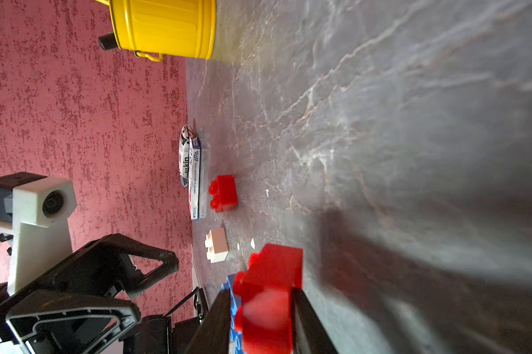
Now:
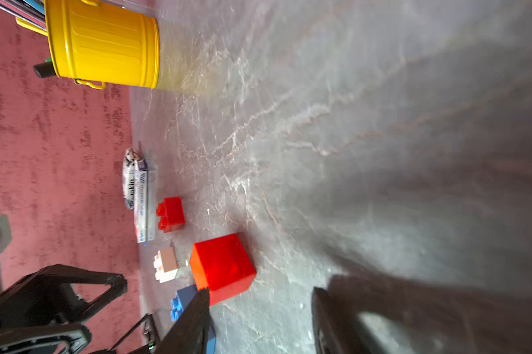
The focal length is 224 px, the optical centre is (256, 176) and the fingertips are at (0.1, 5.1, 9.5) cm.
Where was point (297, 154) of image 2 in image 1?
[442, 100]
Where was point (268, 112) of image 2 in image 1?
[377, 41]
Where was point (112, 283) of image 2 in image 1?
[164, 260]
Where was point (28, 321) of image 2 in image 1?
[92, 283]
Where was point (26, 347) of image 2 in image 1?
[83, 316]
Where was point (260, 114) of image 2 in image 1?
[361, 48]
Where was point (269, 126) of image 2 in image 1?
[380, 63]
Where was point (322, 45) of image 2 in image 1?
out of view
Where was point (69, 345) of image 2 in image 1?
[120, 320]
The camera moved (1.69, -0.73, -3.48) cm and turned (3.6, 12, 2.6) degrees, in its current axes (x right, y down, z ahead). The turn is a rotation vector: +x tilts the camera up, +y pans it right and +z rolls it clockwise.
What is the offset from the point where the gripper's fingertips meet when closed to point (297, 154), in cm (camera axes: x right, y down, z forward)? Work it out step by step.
Match in image 1: (442, 100)
Lens distortion: small
With the camera's turn undone = (442, 100) rotated by (-3.6, -12, -2.6) degrees = (369, 118)
Shift in x = 369 - 297 = 72 px
Pixels from centre = 369 - 256 = 113 px
Depth = (focal length × move right - pixels from centre × move ahead) / shift = (224 × 1.69 - 113 × (-3.48)) / 72 = (378.56 - (-393.24)) / 72 = 771.8 / 72 = 10.7 cm
Right of the camera = (x - centre x) × depth / focal length = (297 - 256) × 10.7 / 224 = 2.0 cm
Down from the camera = (y - centre y) × depth / focal length = (154 - 176) × 10.7 / 224 = -1.1 cm
Offset = (right, down, depth) - fingertips = (2.0, -1.1, 10.7) - (0.1, 5.1, 9.5) = (1.9, -6.2, 1.2) cm
Would the fingertips close on that exact spot? no
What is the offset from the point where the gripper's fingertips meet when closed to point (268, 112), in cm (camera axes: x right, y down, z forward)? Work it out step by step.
Match in image 1: (377, 41)
Lens distortion: small
With the camera's turn undone = (377, 41) rotated by (-3.6, -12, -2.6) degrees = (314, 65)
Shift in y = 65 - 112 = -47 px
Pixels from centre = 65 - 176 = -111 px
Depth = (focal length × move down - pixels from centre × move ahead) / shift = (224 × (-0.73) - (-111) × (-3.48)) / (-47) = (-163.52 - 386.28) / (-47) = -549.8 / (-47) = 11.7 cm
Right of the camera = (x - centre x) × depth / focal length = (268 - 256) × 11.7 / 224 = 0.6 cm
Down from the camera = (y - centre y) × depth / focal length = (112 - 176) × 11.7 / 224 = -3.3 cm
Offset = (right, down, depth) - fingertips = (0.6, -3.3, 11.7) - (0.1, 5.1, 9.5) = (0.5, -8.4, 2.2) cm
Would the fingertips close on that exact spot? no
